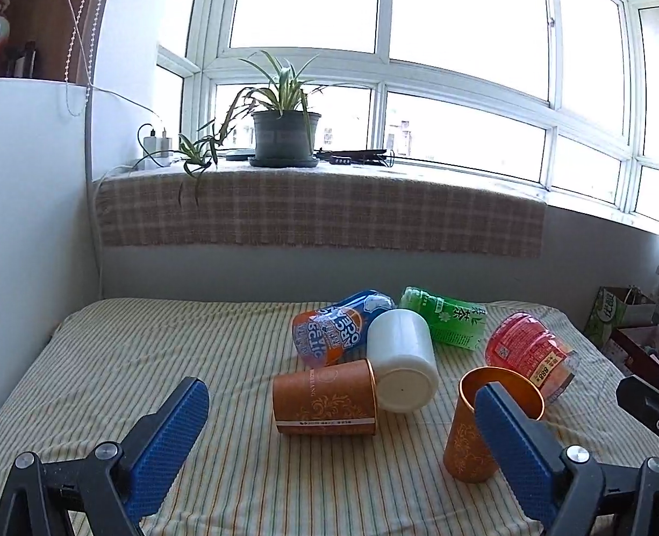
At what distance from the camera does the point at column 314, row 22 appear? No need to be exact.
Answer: In camera coordinates, the point at column 314, row 22 has a depth of 107 cm.
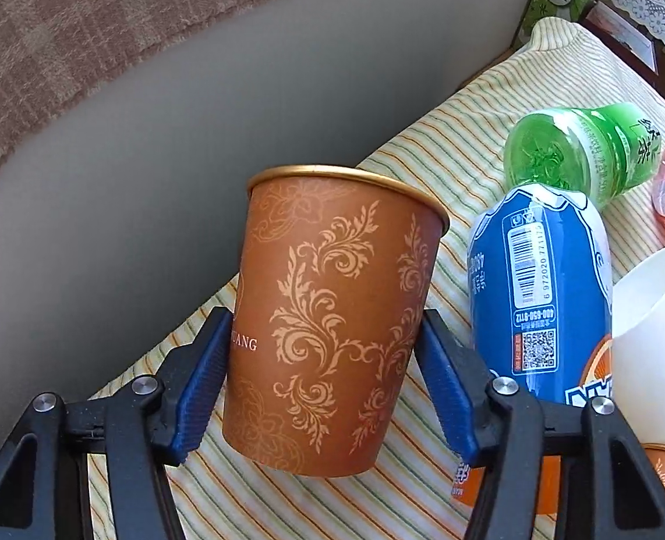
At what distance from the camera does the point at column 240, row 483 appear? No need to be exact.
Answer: In camera coordinates, the point at column 240, row 483 has a depth of 13 cm.
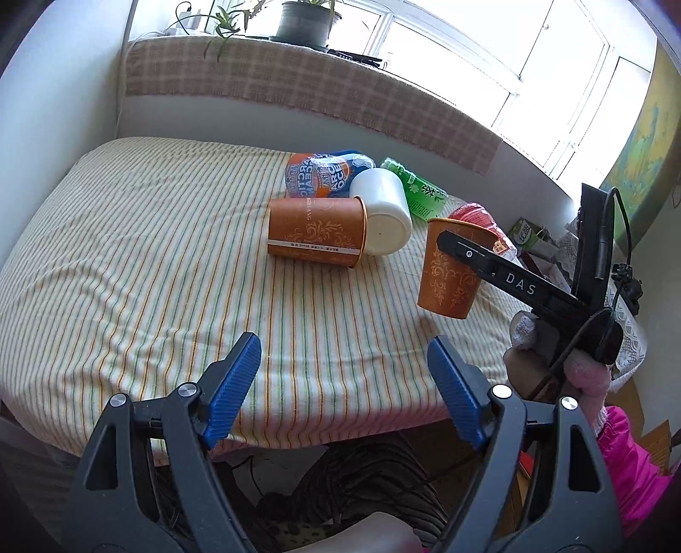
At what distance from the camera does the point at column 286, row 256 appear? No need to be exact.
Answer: In camera coordinates, the point at column 286, row 256 has a depth of 24 cm.
